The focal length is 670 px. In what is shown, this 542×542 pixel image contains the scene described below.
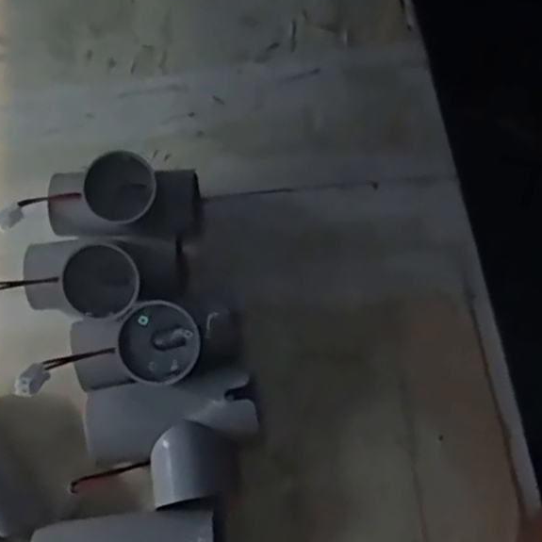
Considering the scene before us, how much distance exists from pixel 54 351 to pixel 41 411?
0.03 metres

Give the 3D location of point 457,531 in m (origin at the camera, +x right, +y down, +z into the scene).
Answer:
(0.082, 0.114, 0.304)

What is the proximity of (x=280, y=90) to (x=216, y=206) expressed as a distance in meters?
0.09

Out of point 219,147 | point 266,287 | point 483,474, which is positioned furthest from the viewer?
point 219,147

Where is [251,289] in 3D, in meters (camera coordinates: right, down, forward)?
(-0.010, 0.009, 0.346)

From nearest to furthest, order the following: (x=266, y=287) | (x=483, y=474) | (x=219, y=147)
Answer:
(x=483, y=474) → (x=266, y=287) → (x=219, y=147)

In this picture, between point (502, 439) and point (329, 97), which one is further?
point (329, 97)

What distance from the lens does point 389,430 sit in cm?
32.3

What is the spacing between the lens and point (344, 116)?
388 millimetres

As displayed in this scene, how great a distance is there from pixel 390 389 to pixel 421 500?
51 millimetres

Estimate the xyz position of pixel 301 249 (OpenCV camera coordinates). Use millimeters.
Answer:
(16, -12, 355)

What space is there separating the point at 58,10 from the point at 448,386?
0.34m

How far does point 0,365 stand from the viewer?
13.22 inches

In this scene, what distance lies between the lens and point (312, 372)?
334 millimetres

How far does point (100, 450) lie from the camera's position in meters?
0.30

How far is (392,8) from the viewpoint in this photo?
1.404 ft

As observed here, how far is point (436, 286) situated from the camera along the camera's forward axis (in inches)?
13.71

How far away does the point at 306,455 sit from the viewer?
0.32 metres

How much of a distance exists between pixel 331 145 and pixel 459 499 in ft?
0.64

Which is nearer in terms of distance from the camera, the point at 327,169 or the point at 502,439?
the point at 502,439

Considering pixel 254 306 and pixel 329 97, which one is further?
pixel 329 97

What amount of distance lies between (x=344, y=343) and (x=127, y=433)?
0.11 meters

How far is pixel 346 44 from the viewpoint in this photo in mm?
414
